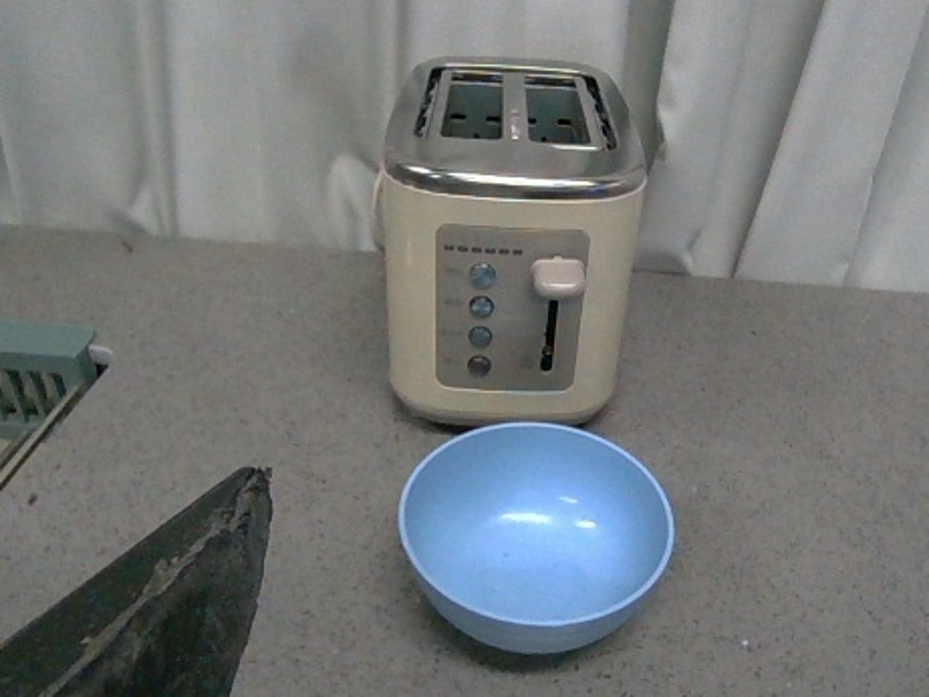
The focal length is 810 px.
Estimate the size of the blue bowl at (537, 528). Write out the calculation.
Actual size ≈ 12.8 cm
Edges: (402, 538), (672, 538)
Size in the image = 672 − 402 = 270 px
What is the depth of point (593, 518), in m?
0.443
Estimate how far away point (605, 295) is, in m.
0.465
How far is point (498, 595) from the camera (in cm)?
41.4
